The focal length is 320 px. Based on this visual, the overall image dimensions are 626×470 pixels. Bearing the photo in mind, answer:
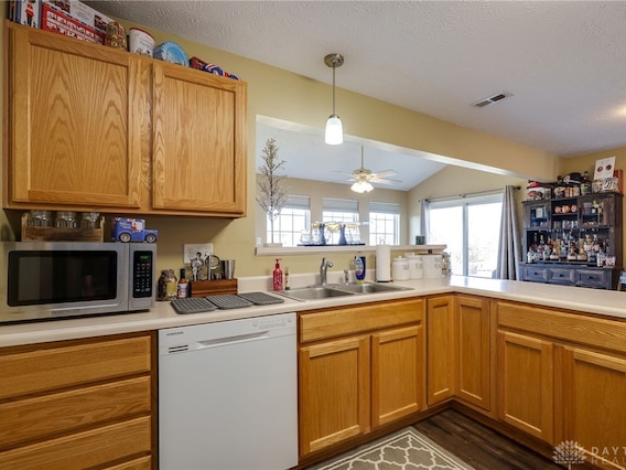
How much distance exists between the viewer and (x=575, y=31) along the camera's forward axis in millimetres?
1771

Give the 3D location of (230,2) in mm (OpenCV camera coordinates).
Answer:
(-407, -1156, 1619)

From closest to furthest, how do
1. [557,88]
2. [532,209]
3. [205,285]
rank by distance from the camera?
1. [205,285]
2. [557,88]
3. [532,209]

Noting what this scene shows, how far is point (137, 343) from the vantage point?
131 cm

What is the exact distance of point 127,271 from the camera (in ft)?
4.77

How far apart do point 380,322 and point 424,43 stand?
168cm

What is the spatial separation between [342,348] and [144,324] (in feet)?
3.26

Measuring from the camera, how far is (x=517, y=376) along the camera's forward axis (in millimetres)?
1848

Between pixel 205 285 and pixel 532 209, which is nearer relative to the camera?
pixel 205 285

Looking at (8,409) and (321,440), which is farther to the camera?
(321,440)

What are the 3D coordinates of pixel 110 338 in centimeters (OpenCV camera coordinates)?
(-78, 40, 127)

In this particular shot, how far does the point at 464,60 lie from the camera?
2.07 metres

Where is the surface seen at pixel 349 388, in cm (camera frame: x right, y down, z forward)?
(21, 87, 181)

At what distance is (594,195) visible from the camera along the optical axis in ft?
13.2

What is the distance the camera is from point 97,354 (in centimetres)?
124

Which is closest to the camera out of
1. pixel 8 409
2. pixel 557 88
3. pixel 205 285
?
pixel 8 409

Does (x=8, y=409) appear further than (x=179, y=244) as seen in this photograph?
No

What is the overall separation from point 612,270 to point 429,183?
399 cm

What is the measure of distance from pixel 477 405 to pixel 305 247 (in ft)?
5.12

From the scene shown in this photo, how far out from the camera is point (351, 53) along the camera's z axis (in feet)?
6.62

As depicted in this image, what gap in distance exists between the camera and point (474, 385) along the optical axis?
211 cm

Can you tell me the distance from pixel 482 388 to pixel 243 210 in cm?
189

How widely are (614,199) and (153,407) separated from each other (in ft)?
17.4
